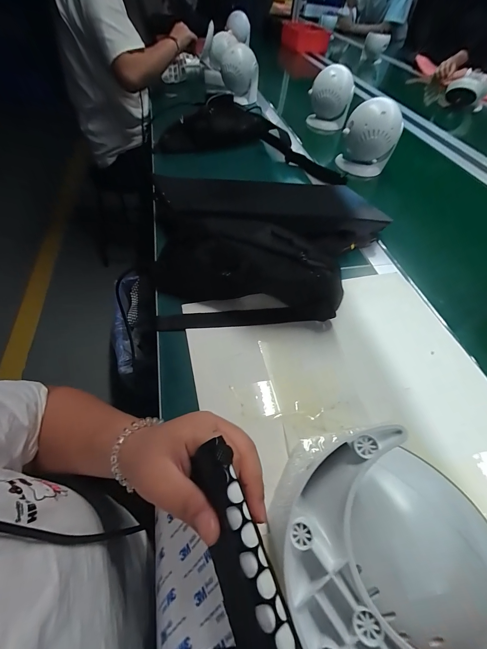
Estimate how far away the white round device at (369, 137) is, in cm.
60.8
